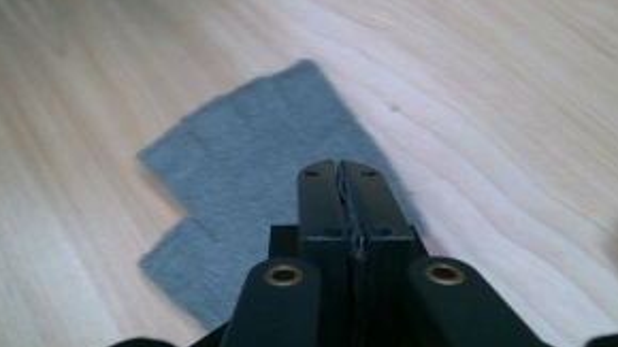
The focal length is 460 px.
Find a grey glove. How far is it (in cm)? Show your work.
Location: (261, 154)
Opposite edges: (163, 238), (368, 134)
Span in pixels = √((368 - 163)² + (238 - 134)²) = 230 px
Real span ≈ 9.7 cm
Depth = focal length × real span / span in pixels = 460 × 9.7 / 230 = 19.4 cm
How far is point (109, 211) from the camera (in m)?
0.20
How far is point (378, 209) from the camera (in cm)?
8.6
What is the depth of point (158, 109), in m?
0.22
